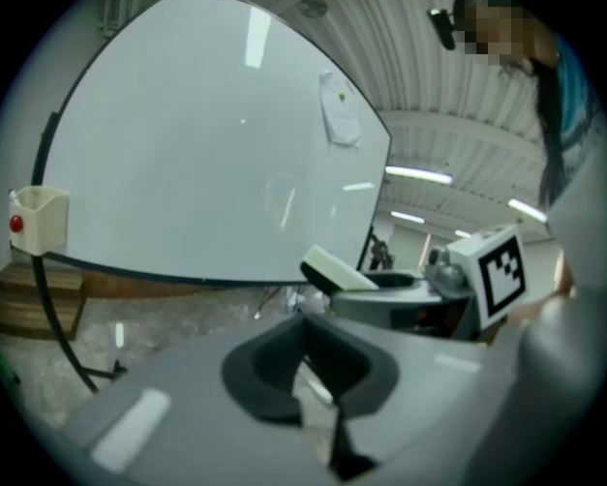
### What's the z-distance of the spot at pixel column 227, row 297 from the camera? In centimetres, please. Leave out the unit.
157.8

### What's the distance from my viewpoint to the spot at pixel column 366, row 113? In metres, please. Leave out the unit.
0.513

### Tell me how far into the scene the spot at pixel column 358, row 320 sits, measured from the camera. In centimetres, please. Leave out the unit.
11.9

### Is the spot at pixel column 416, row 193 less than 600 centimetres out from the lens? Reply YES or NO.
YES

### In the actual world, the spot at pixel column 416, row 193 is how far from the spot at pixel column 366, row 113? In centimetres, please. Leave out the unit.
405.6

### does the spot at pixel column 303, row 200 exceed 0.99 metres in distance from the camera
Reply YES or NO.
NO

